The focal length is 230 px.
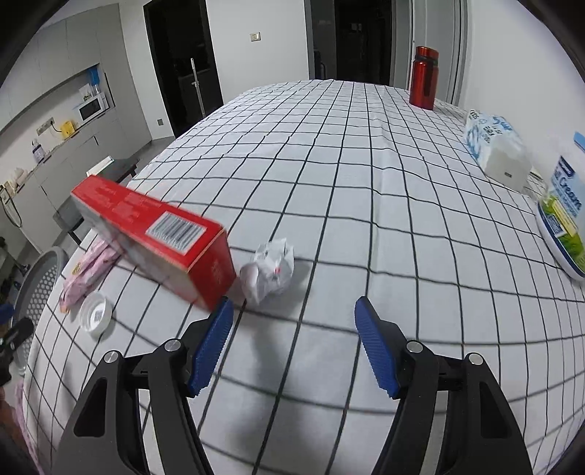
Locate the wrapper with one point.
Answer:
[87, 270]

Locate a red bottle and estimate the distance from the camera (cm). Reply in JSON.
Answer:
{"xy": [423, 77], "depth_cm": 37.7}

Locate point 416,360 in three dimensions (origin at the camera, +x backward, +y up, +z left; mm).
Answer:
(-64, -40, -43)

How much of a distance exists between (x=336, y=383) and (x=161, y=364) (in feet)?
0.299

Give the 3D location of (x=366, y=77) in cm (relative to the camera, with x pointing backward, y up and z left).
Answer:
(-246.0, 253.0, -107.4)

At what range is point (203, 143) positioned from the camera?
1.056 ft

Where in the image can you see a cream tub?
[564, 208]

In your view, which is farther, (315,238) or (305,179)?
(305,179)

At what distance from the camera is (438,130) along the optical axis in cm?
33.5

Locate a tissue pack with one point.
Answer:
(495, 147)

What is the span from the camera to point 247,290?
0.415 ft

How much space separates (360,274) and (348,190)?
0.314 ft

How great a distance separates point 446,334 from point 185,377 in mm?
150

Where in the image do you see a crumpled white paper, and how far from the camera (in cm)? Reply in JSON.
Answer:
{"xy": [270, 270], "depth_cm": 12.9}

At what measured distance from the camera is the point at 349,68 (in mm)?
2375

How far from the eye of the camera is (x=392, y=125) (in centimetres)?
33.1

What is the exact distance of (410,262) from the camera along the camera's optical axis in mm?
154

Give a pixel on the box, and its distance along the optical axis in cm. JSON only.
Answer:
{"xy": [157, 234], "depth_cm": 11.2}

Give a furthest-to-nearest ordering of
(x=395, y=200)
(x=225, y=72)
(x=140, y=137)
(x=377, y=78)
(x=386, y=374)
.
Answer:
(x=377, y=78) → (x=140, y=137) → (x=225, y=72) → (x=395, y=200) → (x=386, y=374)

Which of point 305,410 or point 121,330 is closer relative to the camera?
point 305,410

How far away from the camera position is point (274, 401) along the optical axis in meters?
0.103

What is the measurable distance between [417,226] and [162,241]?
19.4cm

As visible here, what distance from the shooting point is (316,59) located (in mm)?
2131
